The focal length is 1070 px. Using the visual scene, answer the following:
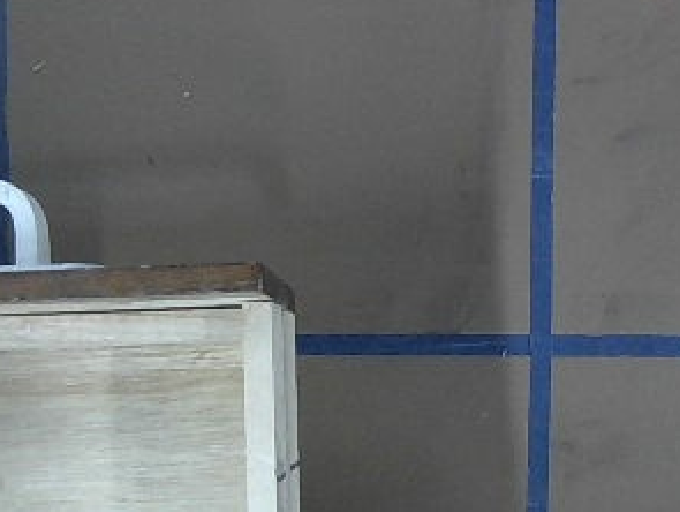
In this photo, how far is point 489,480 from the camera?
487mm

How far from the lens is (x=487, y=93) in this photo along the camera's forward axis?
484mm

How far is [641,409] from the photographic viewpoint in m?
0.482

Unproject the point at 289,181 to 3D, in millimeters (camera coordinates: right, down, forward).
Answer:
(-22, -33, 490)

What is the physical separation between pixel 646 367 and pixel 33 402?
0.872 feet

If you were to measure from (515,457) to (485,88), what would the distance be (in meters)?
0.169

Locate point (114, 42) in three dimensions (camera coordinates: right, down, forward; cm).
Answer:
(-9.8, -9.3, 49.4)

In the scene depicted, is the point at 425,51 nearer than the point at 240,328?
No

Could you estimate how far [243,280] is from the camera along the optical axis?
12.81 inches

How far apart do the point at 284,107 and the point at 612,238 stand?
159mm

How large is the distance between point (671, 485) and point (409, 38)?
0.238 m

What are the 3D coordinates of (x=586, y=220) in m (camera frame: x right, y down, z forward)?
(0.112, -0.017, 0.482)

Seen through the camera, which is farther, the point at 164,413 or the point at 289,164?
the point at 289,164

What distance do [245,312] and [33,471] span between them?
0.350ft

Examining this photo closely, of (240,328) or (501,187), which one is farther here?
(501,187)

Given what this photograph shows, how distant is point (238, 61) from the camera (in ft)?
1.609

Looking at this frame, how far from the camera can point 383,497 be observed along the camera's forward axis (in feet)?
1.610

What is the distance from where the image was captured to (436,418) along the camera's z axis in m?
0.488

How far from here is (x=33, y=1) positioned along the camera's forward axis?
0.496 meters

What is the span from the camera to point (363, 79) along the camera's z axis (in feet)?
1.599

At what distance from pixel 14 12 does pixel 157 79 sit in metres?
0.068
